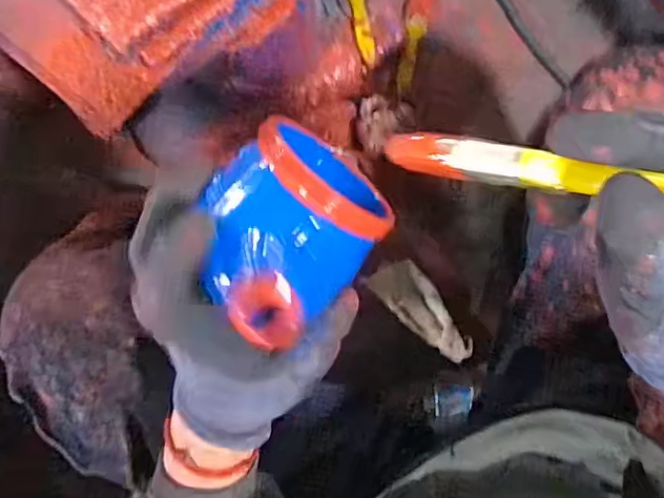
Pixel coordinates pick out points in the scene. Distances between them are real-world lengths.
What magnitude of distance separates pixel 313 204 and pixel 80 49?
43.5 centimetres

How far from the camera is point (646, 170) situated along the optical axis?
0.210 meters

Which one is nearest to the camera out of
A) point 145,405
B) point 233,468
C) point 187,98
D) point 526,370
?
point 233,468

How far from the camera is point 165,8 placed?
0.566 meters

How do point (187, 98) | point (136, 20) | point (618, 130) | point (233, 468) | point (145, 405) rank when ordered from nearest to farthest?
point (618, 130)
point (233, 468)
point (145, 405)
point (136, 20)
point (187, 98)

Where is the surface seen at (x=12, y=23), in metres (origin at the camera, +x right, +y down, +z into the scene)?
(-0.310, -0.222, 0.617)

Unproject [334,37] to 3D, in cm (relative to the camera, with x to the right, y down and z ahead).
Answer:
(0.5, -28.4, 79.7)

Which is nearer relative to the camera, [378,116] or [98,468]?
[98,468]

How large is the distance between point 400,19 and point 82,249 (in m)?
0.576

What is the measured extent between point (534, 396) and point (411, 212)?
38.4 centimetres

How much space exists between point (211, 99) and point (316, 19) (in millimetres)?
173

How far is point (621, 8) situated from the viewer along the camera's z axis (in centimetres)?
83.8

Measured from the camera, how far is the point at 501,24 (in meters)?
0.848

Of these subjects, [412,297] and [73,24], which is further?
[412,297]

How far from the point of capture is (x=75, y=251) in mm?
423

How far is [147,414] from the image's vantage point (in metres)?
0.432

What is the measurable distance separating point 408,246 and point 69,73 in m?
0.461

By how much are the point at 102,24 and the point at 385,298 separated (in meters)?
0.481

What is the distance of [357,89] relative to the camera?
2.690 ft

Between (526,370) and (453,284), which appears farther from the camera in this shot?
(453,284)

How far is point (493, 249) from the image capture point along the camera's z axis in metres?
0.808

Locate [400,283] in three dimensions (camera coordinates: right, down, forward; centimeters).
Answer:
(9.8, 4.7, 84.0)

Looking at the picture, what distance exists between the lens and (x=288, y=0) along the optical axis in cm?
64.0
